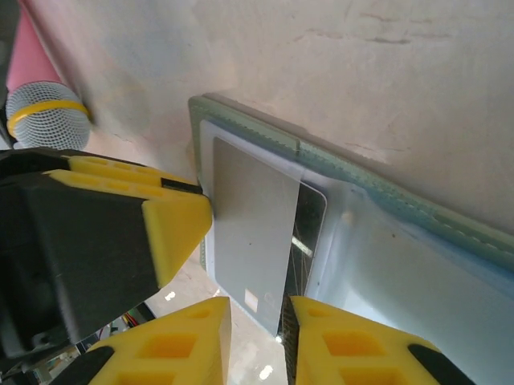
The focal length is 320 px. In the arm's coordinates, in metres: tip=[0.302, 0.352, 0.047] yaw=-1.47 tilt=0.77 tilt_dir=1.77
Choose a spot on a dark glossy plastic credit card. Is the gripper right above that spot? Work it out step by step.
Dark glossy plastic credit card: at (253, 241)
Going straight down, the gripper lands at: (309, 268)
Gap right in the image ~ -0.029 m
Gap up in the image ~ -0.004 m
Image right, in the arm's axes = (cos(yaw), sin(yaw)) = (cos(-1.47), sin(-1.47)) = (0.101, -0.995)
Image up, in the arm's axes = (-sin(yaw), cos(yaw)) = (0.995, 0.101)
Move = gap right * image right + gap up * image up = -0.029 * (0.101, -0.995) + (-0.004) * (0.995, 0.101) = (-0.007, 0.028) m
Goal = tip + move = (0.302, 0.352) + (-0.007, 0.028) = (0.295, 0.380) m
Distance to move = sqrt((-0.007)**2 + 0.028**2) = 0.029 m
Lined up (within 0.02 m)? 0.029 >= 0.02, so no
